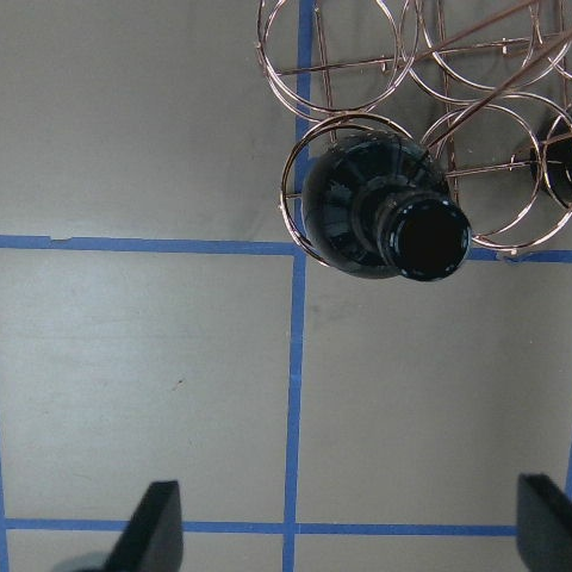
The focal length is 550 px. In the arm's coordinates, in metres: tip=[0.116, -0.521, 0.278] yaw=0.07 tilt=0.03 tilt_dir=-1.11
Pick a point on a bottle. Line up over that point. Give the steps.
Bottle: at (381, 217)
Spot straight below the gripper: (315, 316)
Offset right in the image ~ 0.016 m
Offset up in the image ~ 0.078 m
Image right, in the arm's axes = (cos(yaw), sin(yaw)) = (cos(0.07), sin(0.07)) = (0.998, 0.070)
Image up, in the arm's axes = (-sin(yaw), cos(yaw)) = (-0.070, 0.998)
Move = offset right * image right + offset up * image up = 0.016 * (0.998, 0.070) + 0.078 * (-0.070, 0.998) = (0.011, 0.079) m
New position = tip + move = (0.116, -0.521) + (0.011, 0.079) = (0.127, -0.442) m
Distance to move = sqrt(0.011**2 + 0.079**2) = 0.080 m
Lined up to begin with (within 0.02 m)? 0.080 >= 0.02, so no
